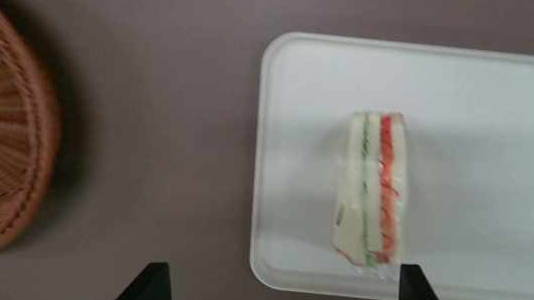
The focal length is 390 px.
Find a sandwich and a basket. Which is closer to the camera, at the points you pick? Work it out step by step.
Sandwich: at (369, 192), depth ~ 32.5 cm
Basket: at (19, 159), depth ~ 38.7 cm
Compare the depths: 32.5 < 38.7
Closer: sandwich
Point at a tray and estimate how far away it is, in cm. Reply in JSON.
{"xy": [494, 199], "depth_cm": 39.5}
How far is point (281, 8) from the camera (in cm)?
36.3
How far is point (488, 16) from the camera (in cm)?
35.7
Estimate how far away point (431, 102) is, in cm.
37.6
